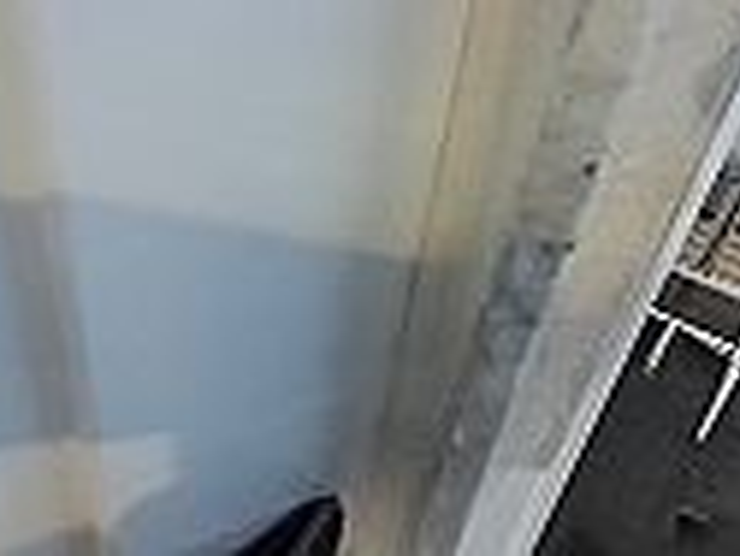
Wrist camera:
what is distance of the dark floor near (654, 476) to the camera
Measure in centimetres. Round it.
138

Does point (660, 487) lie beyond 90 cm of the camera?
Yes.

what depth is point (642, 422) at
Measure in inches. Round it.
61

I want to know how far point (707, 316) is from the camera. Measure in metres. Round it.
1.98

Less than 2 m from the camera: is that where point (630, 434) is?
Yes.

